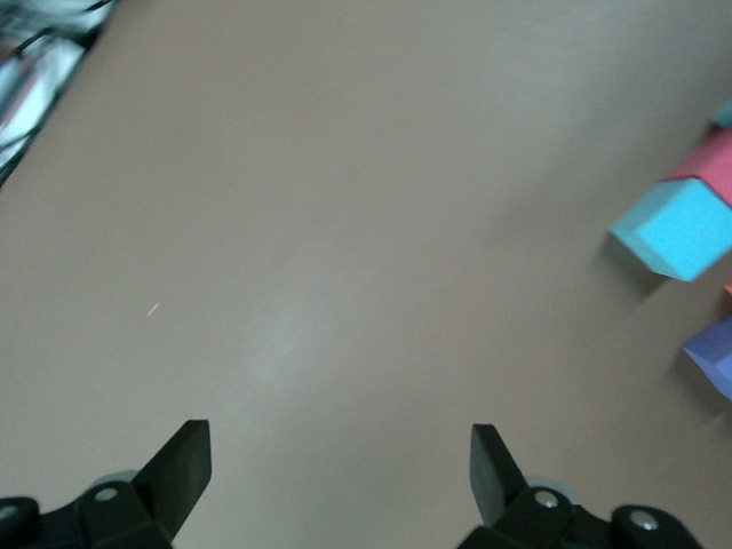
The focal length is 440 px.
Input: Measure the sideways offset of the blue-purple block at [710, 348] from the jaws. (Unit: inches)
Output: 12.2 inches to the right
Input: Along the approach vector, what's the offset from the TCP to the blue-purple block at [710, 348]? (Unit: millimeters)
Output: approximately 220 millimeters
